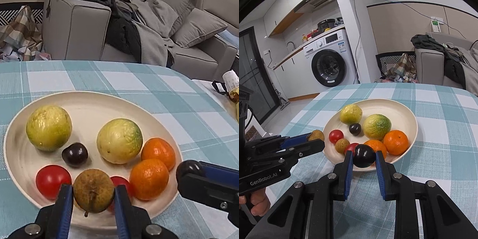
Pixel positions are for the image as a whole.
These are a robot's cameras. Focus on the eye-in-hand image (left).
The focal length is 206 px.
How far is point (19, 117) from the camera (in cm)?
22.5
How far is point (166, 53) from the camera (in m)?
0.995
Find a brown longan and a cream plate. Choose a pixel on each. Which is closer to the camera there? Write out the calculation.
Brown longan: at (94, 191), depth ~ 11.4 cm
Cream plate: at (19, 141), depth ~ 21.8 cm
Compare the depths: 11.4 < 21.8
Closer: brown longan
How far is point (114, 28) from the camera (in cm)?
86.3
